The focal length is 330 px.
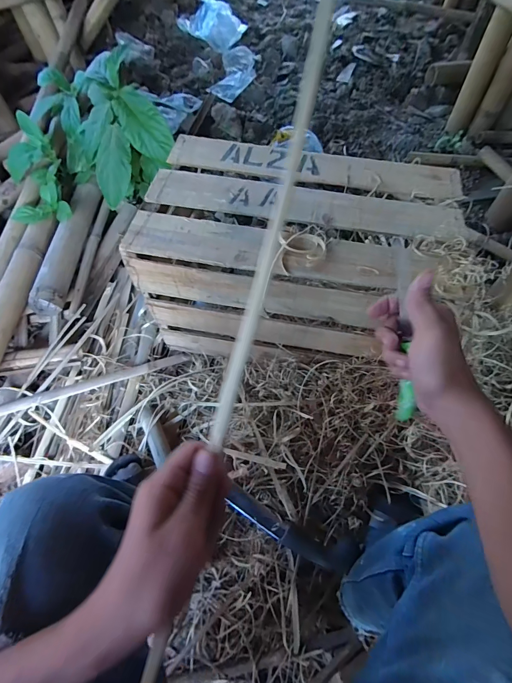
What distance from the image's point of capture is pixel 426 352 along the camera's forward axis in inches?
10.51

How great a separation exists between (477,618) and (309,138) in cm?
122.3

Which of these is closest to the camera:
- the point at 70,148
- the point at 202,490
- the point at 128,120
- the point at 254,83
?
the point at 202,490

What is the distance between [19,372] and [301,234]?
78.7cm

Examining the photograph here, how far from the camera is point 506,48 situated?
3.542 ft

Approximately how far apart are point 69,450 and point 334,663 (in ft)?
2.107

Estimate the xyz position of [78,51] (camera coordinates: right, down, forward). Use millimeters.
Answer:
(-748, -1221, 1388)

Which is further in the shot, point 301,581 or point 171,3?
point 171,3

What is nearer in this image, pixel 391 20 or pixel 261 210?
pixel 261 210

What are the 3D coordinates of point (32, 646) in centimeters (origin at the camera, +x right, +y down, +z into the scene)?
(-14.4, 19.7, 21.3)

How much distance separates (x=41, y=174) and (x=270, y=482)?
1.081 metres

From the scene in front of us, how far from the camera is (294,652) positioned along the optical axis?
21.90 inches

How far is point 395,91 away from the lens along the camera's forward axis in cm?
144.7

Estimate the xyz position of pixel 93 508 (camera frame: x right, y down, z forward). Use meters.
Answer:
(-0.153, 0.157, 0.310)

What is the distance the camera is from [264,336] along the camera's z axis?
77.6 cm

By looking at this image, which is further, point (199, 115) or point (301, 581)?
point (199, 115)

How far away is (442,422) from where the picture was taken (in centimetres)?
28.1

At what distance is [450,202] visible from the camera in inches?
24.72

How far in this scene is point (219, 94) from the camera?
141.5 cm

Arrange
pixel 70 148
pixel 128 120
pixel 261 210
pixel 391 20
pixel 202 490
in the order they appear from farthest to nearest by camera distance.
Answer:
1. pixel 391 20
2. pixel 70 148
3. pixel 128 120
4. pixel 261 210
5. pixel 202 490

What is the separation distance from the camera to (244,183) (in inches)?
25.14

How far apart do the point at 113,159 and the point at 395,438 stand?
1008 mm

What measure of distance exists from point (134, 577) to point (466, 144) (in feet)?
5.139
